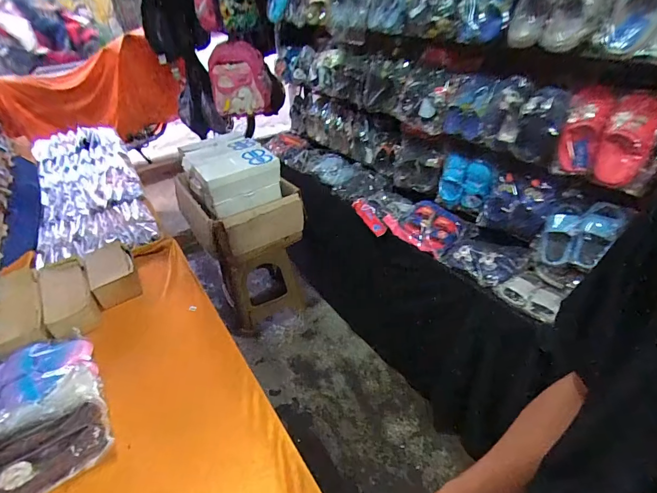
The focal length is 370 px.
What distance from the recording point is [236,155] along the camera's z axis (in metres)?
1.459

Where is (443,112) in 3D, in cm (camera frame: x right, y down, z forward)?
(33.2, -38.9, 106.9)

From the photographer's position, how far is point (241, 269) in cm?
156.4

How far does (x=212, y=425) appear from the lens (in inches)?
31.57

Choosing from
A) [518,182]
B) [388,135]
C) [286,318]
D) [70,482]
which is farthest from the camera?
[286,318]

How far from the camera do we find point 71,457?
707 mm

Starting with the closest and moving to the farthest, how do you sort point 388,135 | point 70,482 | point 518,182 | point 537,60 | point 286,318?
point 70,482 → point 537,60 → point 518,182 → point 388,135 → point 286,318

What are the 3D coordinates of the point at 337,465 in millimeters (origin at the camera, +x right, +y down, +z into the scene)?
(30, 755, 1274)

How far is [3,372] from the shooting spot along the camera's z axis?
84.9 centimetres

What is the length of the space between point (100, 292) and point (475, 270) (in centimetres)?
105.5

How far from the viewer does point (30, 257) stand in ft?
3.885

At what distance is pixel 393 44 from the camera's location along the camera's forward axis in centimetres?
119.8

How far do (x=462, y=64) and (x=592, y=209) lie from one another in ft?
1.612

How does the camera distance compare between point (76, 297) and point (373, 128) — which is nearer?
point (76, 297)

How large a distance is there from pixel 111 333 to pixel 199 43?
2.140 meters

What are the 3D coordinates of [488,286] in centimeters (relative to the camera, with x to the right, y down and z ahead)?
(44.8, 11.1, 103.2)

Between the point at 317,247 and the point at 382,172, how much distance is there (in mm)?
421

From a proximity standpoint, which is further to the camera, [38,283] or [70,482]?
[38,283]

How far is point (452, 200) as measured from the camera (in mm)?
1191

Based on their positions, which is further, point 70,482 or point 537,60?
point 537,60

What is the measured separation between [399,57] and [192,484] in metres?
1.327

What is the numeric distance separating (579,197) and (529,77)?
33.2 cm

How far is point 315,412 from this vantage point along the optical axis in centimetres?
146.4
